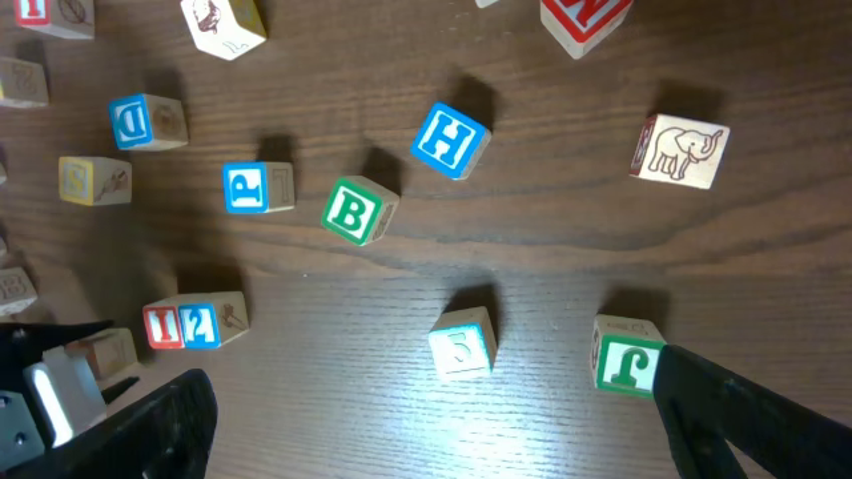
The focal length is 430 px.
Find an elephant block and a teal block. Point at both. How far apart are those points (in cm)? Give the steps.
Elephant block: pixel (682, 151), depth ≈ 19.2 cm
Teal block: pixel (463, 347), depth ≈ 23.4 cm
Offset in the image plane ≈ 13.6 cm
Depth offset = 23.4 - 19.2 = 4.2 cm
Distance = √(offset in the image plane² + depth offset²) = √(13.6² + 4.2²) = 14.2 cm
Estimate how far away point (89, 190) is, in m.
0.29
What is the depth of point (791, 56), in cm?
20.2
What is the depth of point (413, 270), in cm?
26.7
